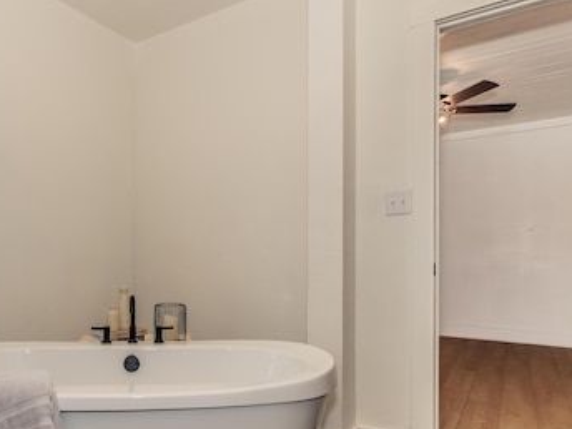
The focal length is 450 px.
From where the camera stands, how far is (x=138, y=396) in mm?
1169

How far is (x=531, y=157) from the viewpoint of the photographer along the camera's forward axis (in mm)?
5041

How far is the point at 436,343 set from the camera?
2.02 meters

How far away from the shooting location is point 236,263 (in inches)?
98.7

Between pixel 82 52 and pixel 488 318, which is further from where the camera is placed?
pixel 488 318

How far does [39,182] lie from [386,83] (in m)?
1.82

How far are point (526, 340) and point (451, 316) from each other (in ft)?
2.34

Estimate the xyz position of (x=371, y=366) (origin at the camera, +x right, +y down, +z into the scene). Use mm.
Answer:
(382, 715, 2116)

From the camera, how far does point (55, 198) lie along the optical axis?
2327mm

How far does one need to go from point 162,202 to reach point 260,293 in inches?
34.8

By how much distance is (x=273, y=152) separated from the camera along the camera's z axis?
2.46 m

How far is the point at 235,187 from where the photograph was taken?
8.34 ft

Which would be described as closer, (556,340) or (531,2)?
(531,2)

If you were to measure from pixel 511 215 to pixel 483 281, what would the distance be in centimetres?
76

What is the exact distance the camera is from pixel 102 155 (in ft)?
8.64

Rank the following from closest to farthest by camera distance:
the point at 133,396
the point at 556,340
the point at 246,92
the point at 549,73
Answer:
the point at 133,396 < the point at 246,92 < the point at 549,73 < the point at 556,340

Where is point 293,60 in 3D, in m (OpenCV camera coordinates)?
(0.02, -0.80, 2.45)

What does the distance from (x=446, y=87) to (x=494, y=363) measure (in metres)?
2.33

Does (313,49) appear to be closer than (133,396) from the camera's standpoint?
No

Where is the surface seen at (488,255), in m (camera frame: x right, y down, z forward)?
(2.12, 0.46, 5.19)

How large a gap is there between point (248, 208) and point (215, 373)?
96 cm

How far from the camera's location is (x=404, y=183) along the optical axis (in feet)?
6.87

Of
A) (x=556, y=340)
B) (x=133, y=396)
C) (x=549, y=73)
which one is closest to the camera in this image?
(x=133, y=396)
